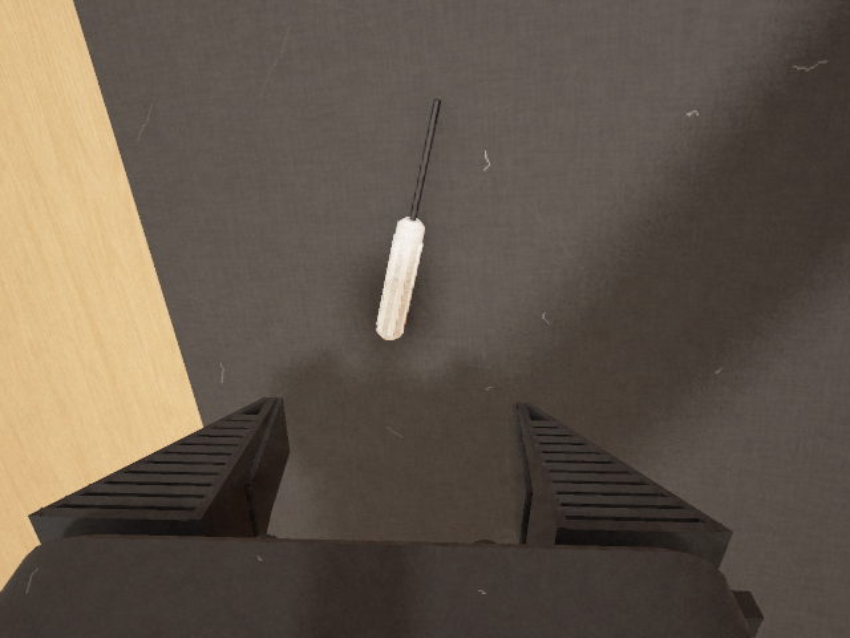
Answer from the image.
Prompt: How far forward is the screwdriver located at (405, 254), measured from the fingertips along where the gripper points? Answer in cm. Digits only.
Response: 15

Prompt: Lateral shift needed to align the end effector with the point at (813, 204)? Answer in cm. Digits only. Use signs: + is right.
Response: +16

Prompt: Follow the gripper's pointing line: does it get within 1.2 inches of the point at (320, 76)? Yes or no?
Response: No

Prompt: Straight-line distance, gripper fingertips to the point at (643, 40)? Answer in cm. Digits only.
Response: 19

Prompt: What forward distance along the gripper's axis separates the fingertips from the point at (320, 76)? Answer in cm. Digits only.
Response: 18

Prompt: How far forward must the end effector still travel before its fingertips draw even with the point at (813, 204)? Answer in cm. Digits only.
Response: 12

